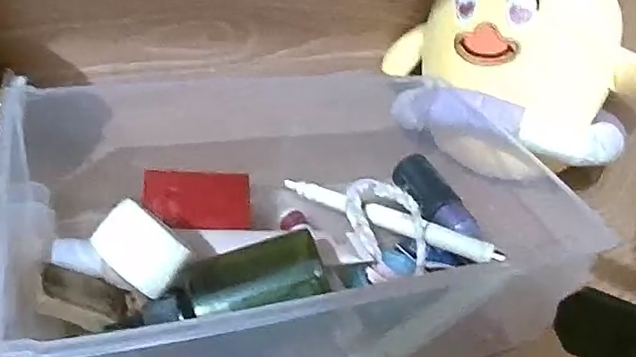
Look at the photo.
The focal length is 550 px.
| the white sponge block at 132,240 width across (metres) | 0.037 |
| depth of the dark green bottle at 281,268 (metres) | 0.208 |
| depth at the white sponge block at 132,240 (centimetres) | 20.8 |
